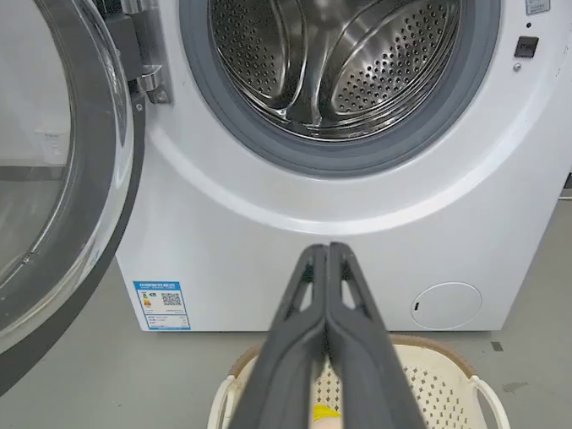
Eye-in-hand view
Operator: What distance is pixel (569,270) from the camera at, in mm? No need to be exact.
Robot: 824 mm
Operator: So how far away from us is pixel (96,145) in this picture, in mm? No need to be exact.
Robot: 348 mm
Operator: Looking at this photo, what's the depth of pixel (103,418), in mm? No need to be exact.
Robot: 608 mm
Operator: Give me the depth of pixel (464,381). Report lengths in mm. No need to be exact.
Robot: 464 mm
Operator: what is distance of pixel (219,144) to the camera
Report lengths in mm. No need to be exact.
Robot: 523 mm
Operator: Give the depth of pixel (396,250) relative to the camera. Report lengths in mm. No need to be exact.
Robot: 572 mm
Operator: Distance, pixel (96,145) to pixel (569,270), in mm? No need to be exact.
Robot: 920 mm
